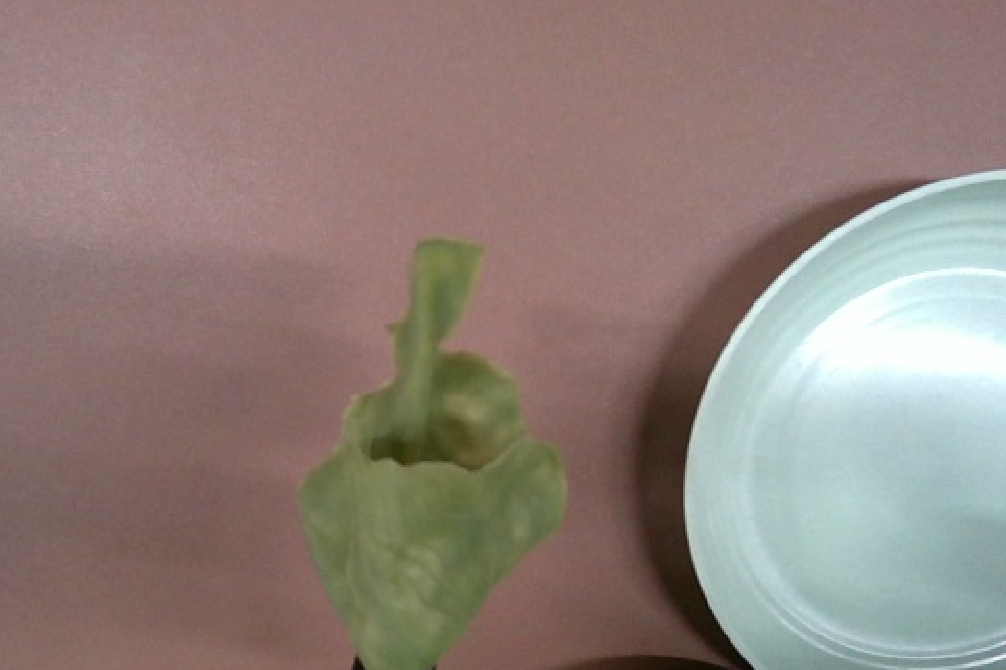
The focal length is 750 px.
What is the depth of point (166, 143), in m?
0.263
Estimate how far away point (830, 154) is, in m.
0.254
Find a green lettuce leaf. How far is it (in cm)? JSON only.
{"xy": [438, 490], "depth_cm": 12.9}
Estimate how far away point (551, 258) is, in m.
0.265
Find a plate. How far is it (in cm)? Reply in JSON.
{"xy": [868, 498], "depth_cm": 27.1}
